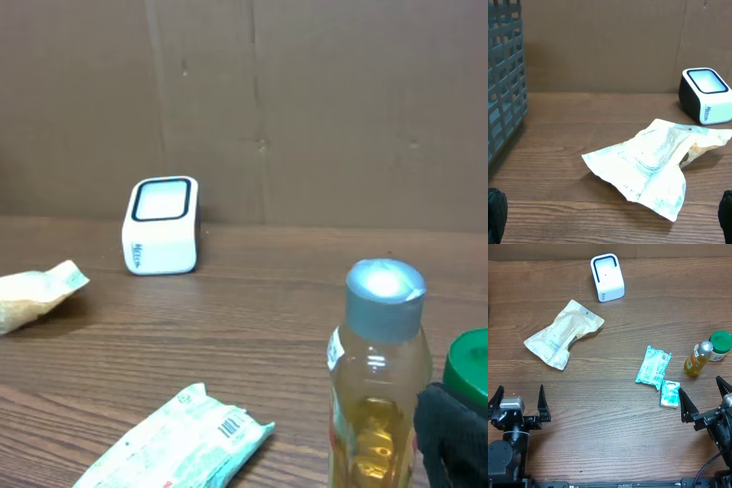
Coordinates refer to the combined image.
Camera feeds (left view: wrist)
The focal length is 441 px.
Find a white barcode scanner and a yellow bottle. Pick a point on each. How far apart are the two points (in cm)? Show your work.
White barcode scanner: at (160, 225), depth ≈ 52.7 cm
Yellow bottle: at (374, 380), depth ≈ 18.0 cm
Offset across the image ≈ 14.5 cm
Depth offset = 52.7 - 18.0 = 34.7 cm
Distance = √(offset across the image² + depth offset²) = √(14.5² + 34.7²) = 37.6 cm
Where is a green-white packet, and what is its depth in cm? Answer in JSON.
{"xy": [182, 443], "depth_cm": 28.3}
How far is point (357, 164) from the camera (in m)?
0.569
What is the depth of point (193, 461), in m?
0.270
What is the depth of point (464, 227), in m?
0.556
